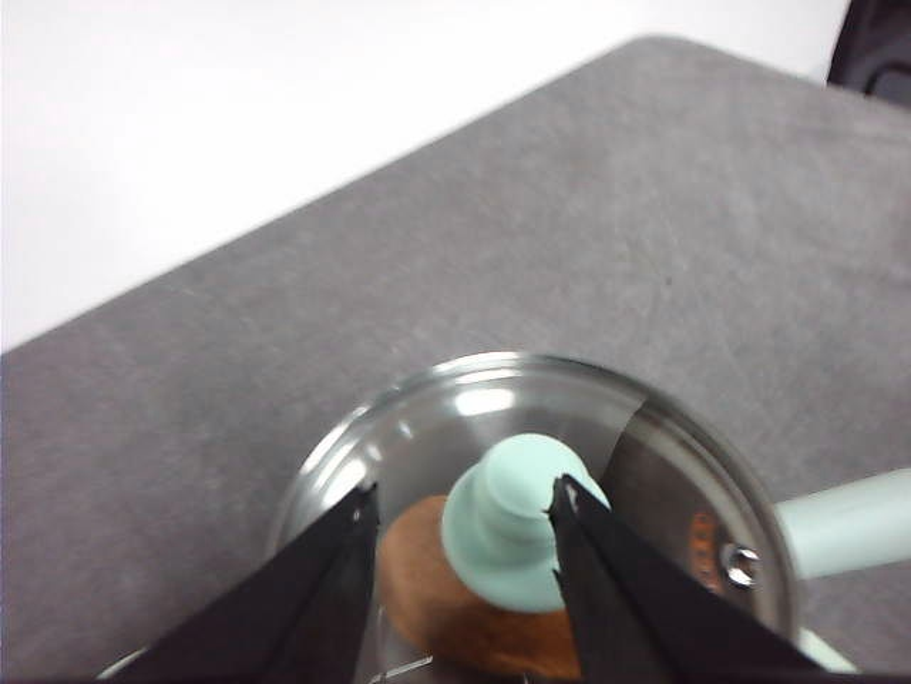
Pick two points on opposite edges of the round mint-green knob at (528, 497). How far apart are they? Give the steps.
Physical size: about 4.7 cm
Edges: (485, 599), (553, 439)
Size in pixels = sqrt((553 - 485)^2 + (599 - 439)^2) = 174 px
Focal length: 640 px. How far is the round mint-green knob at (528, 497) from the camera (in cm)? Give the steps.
Distance from the camera = focal length * physical size / size in pixels = 640 * 4.7 / 174 = 17.3 cm
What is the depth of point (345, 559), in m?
0.10
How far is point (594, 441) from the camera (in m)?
0.24
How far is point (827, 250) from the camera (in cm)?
50.8
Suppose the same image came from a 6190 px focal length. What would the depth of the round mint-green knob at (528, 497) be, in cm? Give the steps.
Distance from the camera = focal length * physical size / size in pixels = 6190 * 4.7 / 174 = 167.2 cm
